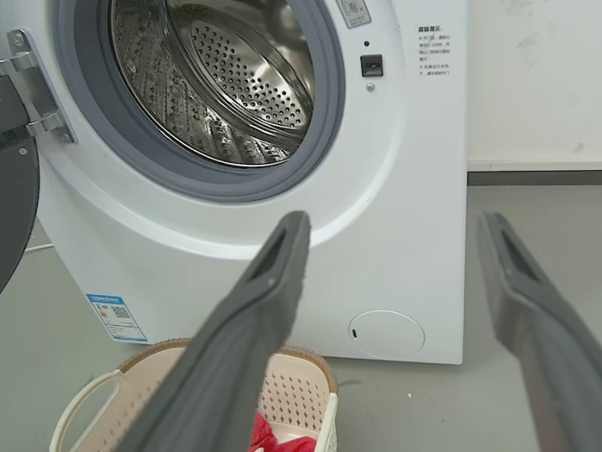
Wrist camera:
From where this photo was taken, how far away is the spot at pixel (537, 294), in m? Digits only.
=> 0.079
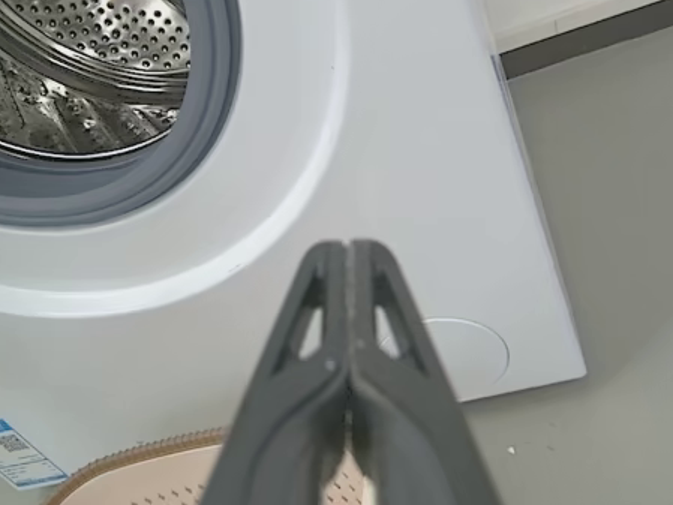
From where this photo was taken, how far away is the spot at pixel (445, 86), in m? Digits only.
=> 0.464
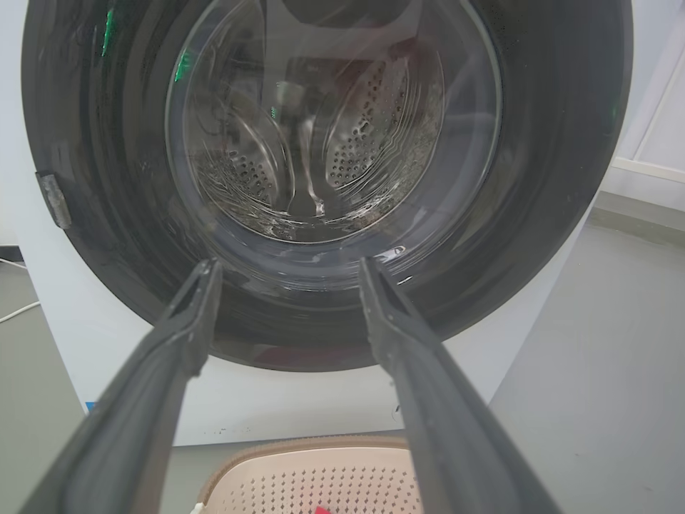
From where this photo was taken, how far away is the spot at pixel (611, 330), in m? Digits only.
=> 0.946
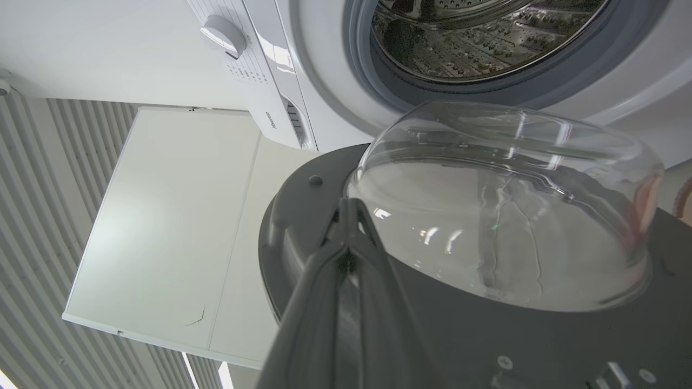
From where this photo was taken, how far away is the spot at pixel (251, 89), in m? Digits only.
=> 0.429
